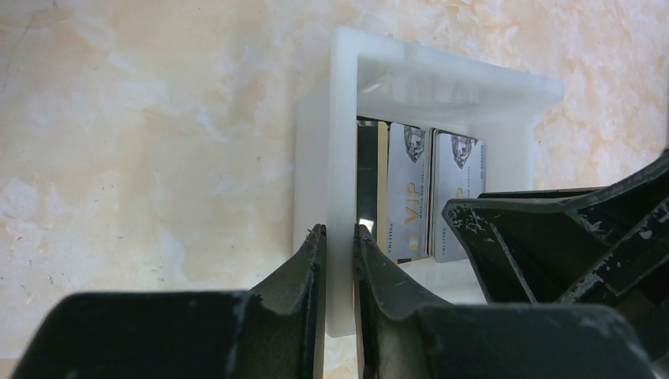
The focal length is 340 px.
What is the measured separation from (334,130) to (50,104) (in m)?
0.133

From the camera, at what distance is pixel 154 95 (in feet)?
0.564

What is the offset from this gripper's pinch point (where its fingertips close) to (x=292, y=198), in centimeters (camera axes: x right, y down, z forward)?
(-2.8, -1.4, 5.4)

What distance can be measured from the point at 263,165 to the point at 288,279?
12.0cm

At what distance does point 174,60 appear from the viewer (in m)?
0.176

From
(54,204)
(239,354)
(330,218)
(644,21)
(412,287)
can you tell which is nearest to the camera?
(239,354)

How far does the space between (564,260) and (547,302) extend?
0.062 feet

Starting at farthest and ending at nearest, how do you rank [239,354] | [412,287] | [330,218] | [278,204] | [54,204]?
[278,204] > [54,204] > [330,218] > [412,287] > [239,354]

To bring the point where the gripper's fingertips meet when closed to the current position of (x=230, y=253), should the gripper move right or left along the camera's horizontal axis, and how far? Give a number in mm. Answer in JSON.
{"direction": "left", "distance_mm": 60}

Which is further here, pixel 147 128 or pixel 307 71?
pixel 307 71

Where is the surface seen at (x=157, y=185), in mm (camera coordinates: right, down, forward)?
(-93, -2, 172)

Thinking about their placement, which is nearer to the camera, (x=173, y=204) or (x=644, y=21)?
(x=173, y=204)

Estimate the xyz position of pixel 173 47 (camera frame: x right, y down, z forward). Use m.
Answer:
(-0.087, -0.074, 0.176)

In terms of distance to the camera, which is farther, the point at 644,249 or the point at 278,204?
the point at 278,204

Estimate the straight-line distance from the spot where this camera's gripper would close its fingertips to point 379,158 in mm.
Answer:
74

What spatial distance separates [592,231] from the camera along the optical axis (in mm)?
117

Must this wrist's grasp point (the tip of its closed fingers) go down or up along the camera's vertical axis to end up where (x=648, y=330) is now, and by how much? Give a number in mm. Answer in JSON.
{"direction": "down", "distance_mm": 23}

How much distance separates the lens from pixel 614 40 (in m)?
0.358

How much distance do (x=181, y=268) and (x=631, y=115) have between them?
0.464 meters

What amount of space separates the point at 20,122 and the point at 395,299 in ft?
0.588

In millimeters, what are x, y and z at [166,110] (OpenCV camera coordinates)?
(-90, -41, 174)

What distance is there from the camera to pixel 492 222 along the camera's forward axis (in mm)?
160

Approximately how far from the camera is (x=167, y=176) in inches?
6.86

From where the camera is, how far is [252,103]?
0.193m

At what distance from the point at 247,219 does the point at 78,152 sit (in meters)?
0.085

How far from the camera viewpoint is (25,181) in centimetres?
15.0

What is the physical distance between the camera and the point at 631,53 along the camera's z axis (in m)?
0.372
